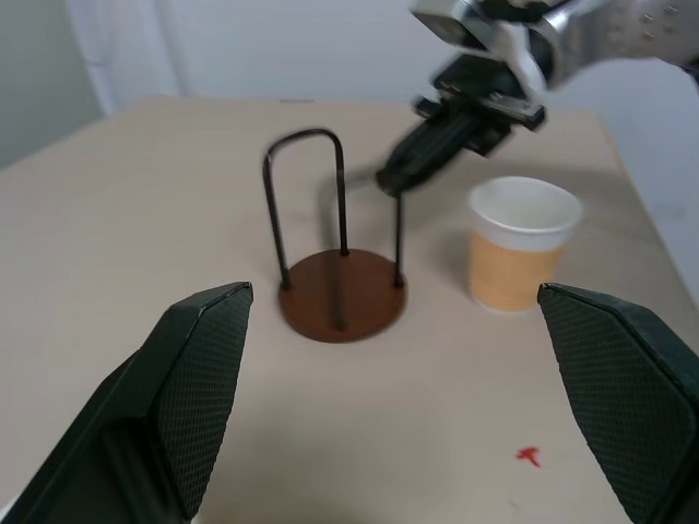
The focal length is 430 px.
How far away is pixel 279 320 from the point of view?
333 mm

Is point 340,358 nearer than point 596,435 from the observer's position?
No

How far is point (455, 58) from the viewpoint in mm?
286

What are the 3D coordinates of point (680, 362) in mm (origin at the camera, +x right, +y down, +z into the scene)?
(50, 15, 64)

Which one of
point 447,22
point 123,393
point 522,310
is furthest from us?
point 522,310

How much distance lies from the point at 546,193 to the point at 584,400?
253mm

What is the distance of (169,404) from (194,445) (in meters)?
0.011

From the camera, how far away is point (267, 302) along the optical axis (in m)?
0.349

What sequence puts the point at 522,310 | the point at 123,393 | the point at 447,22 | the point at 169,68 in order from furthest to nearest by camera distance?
the point at 169,68, the point at 522,310, the point at 447,22, the point at 123,393

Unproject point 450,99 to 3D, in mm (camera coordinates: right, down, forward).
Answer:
(66, -109, 281)

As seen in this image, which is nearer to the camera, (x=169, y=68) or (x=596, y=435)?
(x=596, y=435)

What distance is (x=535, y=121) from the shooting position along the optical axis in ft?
0.858

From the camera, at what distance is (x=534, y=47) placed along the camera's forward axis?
10.98 inches

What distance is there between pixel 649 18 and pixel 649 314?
0.303 metres

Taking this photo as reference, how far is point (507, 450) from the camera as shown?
0.241 meters

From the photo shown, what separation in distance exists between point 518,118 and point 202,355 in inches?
10.03

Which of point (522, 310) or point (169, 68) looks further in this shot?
point (169, 68)

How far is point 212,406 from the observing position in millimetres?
77

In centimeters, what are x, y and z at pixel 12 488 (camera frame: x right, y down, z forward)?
(-19.5, 12.9, 24.5)

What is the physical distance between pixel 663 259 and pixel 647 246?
1.9 cm

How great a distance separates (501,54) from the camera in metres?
0.268

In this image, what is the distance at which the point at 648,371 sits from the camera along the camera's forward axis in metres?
0.066

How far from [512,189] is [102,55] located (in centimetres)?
96.5
